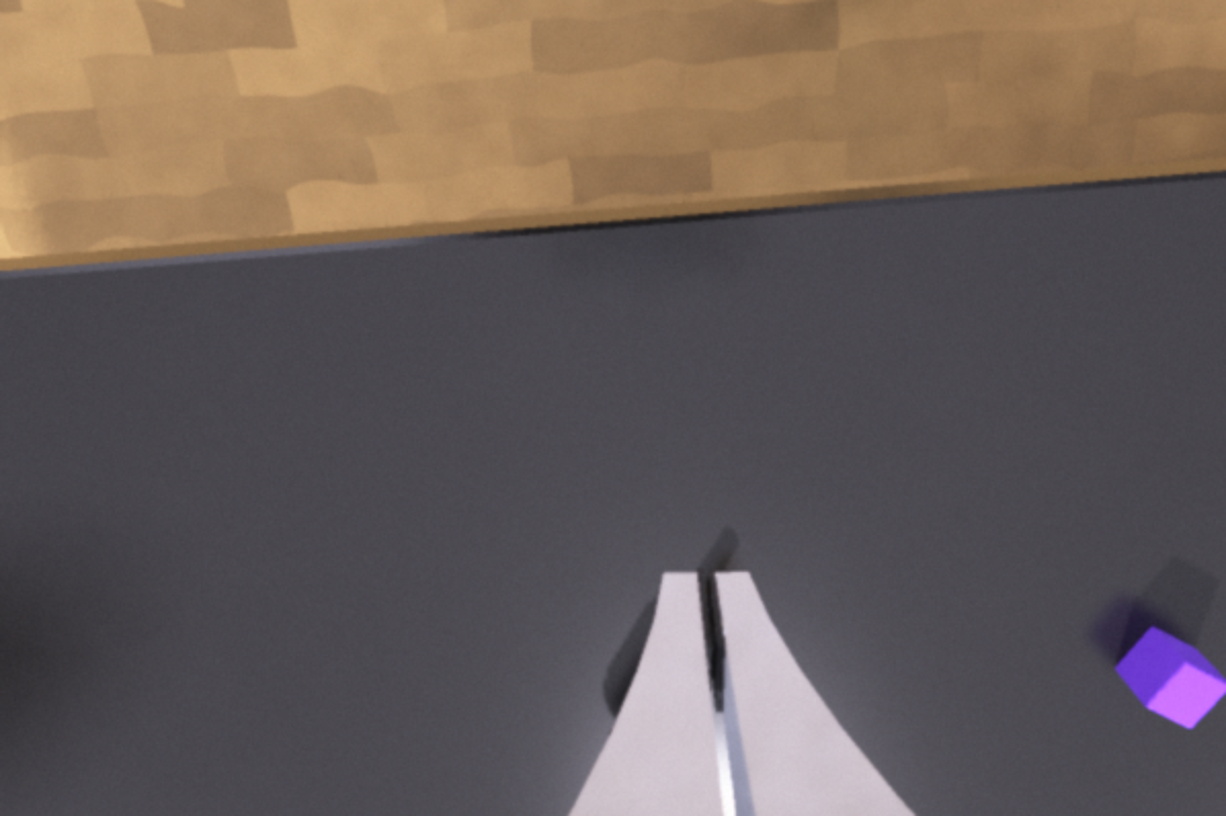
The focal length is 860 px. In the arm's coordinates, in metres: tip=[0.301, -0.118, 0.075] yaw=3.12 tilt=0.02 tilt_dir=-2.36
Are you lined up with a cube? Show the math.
Cube: at (1171, 677)
Spot straight below the gripper: (670, 354)
Offset right in the image ≈ 0.176 m
Offset up in the image ≈ -0.114 m
Image right, in the arm's axes = (cos(yaw), sin(yaw)) = (cos(3.12), sin(3.12)) = (-1.000, 0.022)
Image up, in the arm's axes = (-sin(yaw), cos(yaw)) = (-0.022, -1.000)
Move = offset right · image right + offset up · image up = 0.176 · (-1.000, 0.022) + (-0.114) · (-0.022, -1.000) = (-0.173, 0.118) m
Goal = tip + move = (0.301, -0.118) + (-0.173, 0.118) = (0.128, 0.000) m
Length of the move = √((-0.173)² + 0.118²) = 0.209 m
Lined up (within 0.02 m)? 0.209 ≥ 0.02, so no
